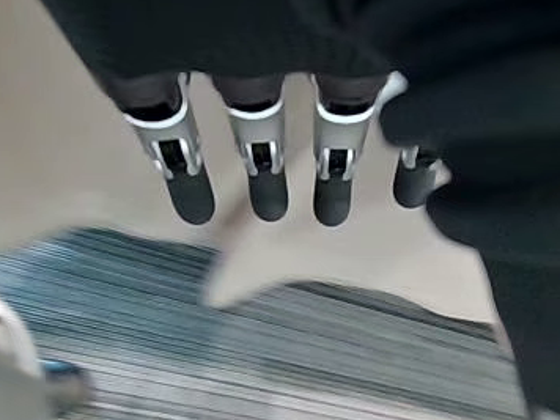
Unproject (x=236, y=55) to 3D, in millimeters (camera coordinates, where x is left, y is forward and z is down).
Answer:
(7, 86, -26)

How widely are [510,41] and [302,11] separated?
0.093ft

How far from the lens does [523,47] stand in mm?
53

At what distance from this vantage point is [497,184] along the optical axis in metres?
0.06

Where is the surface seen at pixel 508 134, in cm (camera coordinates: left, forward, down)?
(-2.6, 5.5, -0.9)

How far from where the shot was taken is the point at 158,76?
10.3cm

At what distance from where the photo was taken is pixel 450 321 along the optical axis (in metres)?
0.63

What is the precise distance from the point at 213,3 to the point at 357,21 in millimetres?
23

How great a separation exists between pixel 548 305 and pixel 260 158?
4.54 inches

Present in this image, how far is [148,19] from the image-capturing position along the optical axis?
0.08 metres

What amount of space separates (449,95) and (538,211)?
0.058 feet

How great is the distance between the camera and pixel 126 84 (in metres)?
0.10

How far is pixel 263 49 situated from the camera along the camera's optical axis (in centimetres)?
8.4

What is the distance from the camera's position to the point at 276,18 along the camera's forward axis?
7.6 cm

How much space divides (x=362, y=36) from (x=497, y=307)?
45 millimetres

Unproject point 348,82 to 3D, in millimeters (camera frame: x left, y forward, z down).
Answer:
(-16, 113, -29)

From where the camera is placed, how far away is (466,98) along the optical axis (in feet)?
0.19
